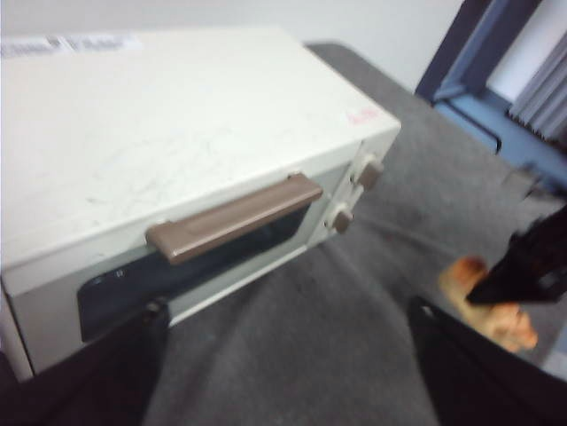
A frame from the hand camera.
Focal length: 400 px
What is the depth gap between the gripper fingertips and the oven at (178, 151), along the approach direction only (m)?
Roughly 0.168 meters.
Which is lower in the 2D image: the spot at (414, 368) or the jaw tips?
The spot at (414, 368) is lower in the 2D image.
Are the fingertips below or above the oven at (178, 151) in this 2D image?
The fingertips appear below the oven at (178, 151) in the 2D image.
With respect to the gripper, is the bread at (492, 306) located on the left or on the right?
Confirmed: right.
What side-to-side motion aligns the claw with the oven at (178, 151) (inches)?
Should be 3.1 inches to the left.
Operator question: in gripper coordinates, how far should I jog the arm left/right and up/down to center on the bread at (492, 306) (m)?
You'd move 0.207 meters to the right and 0.165 meters down.
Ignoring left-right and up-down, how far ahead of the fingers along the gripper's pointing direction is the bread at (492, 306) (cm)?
Something like 25.3 centimeters.
